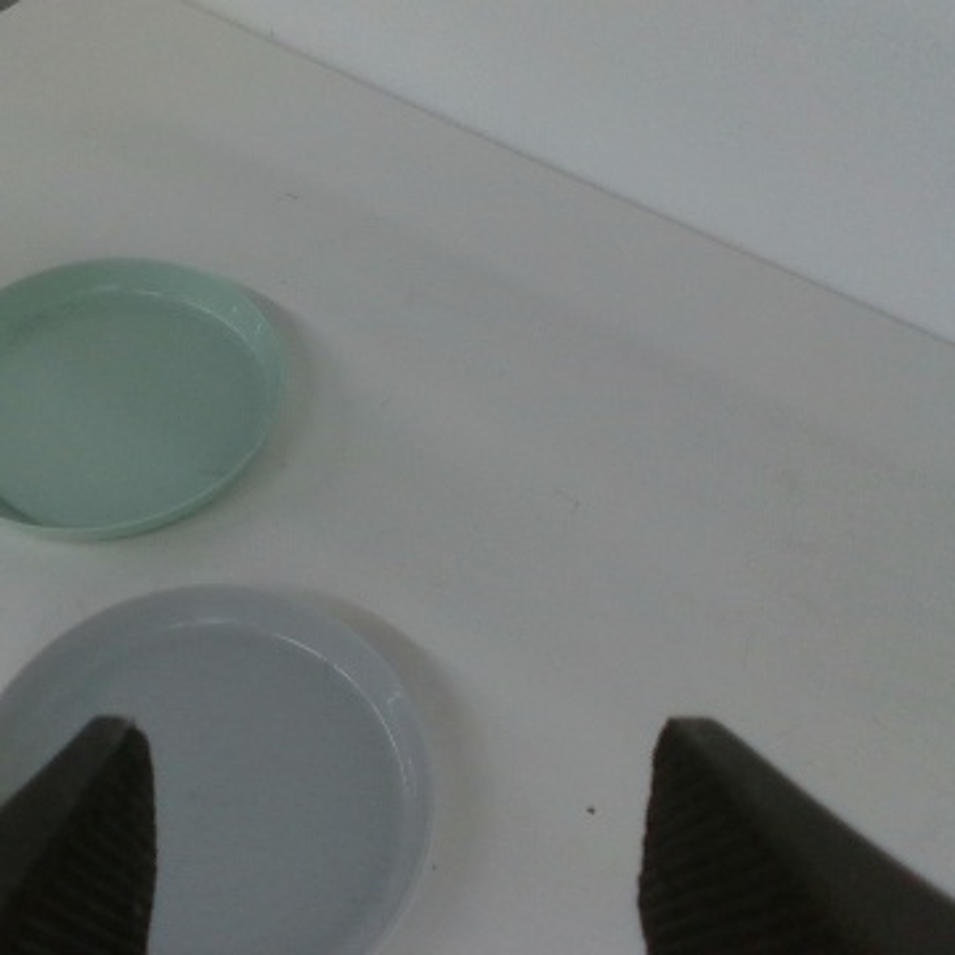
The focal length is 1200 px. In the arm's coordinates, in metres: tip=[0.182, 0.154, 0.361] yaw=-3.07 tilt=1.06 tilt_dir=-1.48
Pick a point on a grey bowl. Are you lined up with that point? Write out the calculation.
Grey bowl: at (194, 770)
Going straight down, the gripper lands: below the picture
Offset right in the picture ≈ -0.083 m
Offset up in the picture ≈ 0.177 m
Picture right, in the arm's axes = (cos(yaw), sin(yaw)) = (cos(-3.07), sin(-3.07)) = (-0.997, -0.072)
Picture up, in the arm's axes = (-sin(yaw), cos(yaw)) = (0.072, -0.997)
Move = offset right * picture right + offset up * picture up = -0.083 * (-0.997, -0.072) + 0.177 * (0.072, -0.997) = (0.095, -0.170) m
New position = tip + move = (0.182, 0.154) + (0.095, -0.170) = (0.277, -0.016) m
Length of the move = sqrt(0.095^2 + (-0.170)^2) = 0.195 m
Lined up (within 0.02 m)? 0.195 >= 0.02, so no
